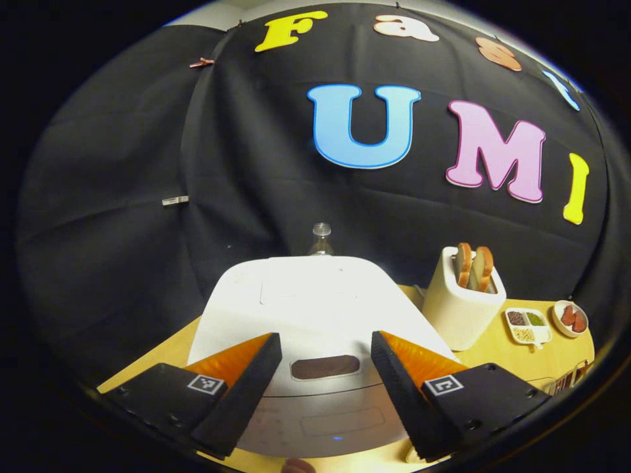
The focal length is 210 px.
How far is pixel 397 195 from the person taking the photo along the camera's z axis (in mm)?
526

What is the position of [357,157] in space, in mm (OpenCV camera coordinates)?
(111, -242, 525)

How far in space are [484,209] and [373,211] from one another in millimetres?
332

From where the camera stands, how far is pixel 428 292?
43.6 centimetres

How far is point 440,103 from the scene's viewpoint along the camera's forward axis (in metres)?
0.38

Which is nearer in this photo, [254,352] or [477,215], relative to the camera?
[254,352]

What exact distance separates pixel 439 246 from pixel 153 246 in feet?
3.13

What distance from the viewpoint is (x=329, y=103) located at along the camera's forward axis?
1.609 ft

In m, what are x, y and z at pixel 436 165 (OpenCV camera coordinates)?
(0.316, -0.217, 0.458)

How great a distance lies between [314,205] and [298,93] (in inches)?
16.40

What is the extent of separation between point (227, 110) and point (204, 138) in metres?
0.15

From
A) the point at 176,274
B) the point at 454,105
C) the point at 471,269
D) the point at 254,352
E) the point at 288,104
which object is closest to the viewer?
the point at 254,352

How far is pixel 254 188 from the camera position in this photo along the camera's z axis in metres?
0.66

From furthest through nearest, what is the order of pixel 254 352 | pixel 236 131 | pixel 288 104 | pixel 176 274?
pixel 176 274
pixel 236 131
pixel 288 104
pixel 254 352

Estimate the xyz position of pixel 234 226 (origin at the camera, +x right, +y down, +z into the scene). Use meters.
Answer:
(-0.301, -0.041, 0.743)

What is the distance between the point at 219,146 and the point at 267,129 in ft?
0.70

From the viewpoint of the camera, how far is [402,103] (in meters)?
0.42

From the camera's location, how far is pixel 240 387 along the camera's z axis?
0.230 ft

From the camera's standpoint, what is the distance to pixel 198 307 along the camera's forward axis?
808 millimetres

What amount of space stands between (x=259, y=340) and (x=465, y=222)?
1.926 feet

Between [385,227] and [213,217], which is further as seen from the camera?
[213,217]

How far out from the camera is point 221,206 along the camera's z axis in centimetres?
72.4

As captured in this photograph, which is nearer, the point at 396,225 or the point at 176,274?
the point at 396,225
